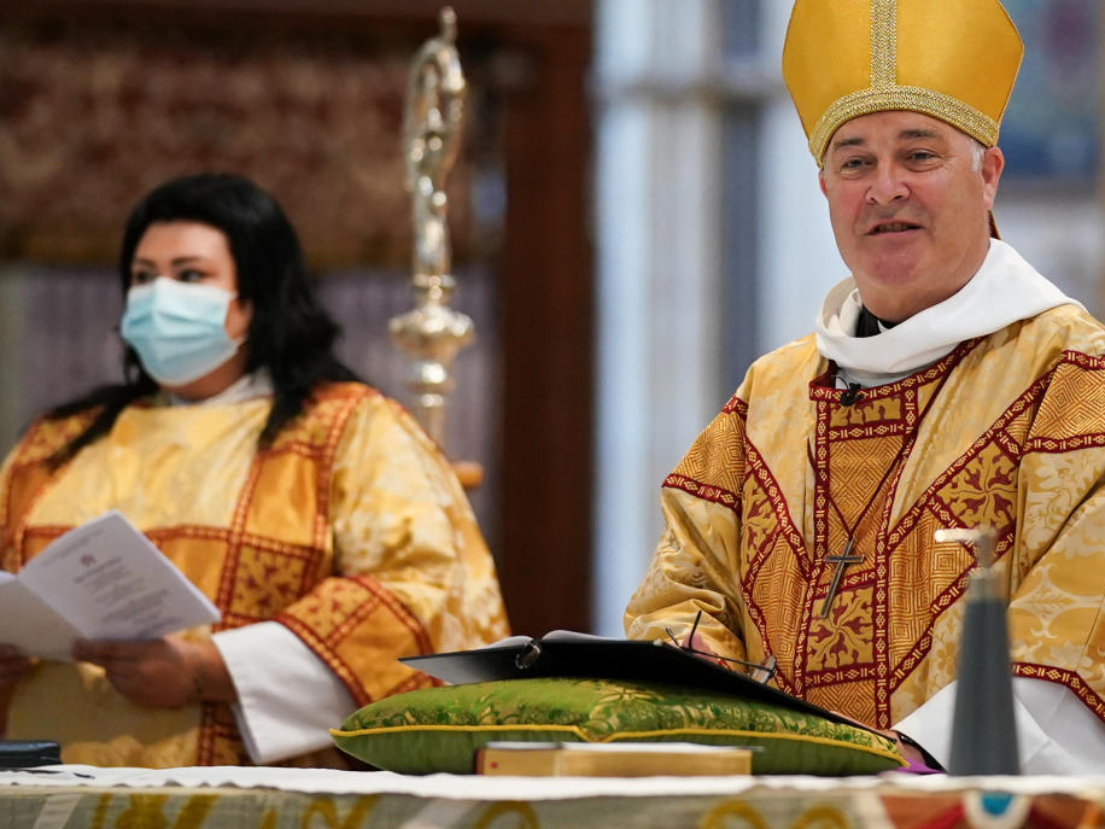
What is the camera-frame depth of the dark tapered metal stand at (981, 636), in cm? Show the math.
Edge pixels: (972, 528), (984, 775)
Actual size parallel to the image plane: about 23.4 cm
Apparent size = sqrt((984 - 972)^2 + (775 - 528)^2) = 247 px
Focal length: about 4480 px
Distance = focal length * actual size / apparent size = 4480 * 23.4 / 247 = 424.4 cm
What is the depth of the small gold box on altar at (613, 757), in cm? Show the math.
Edge pixels: (476, 759), (751, 759)
Actual size parallel to the image plane: about 26.5 cm
Apparent size = 751 - 476 = 275 px
Distance = focal length * actual size / apparent size = 4480 * 26.5 / 275 = 431.7 cm
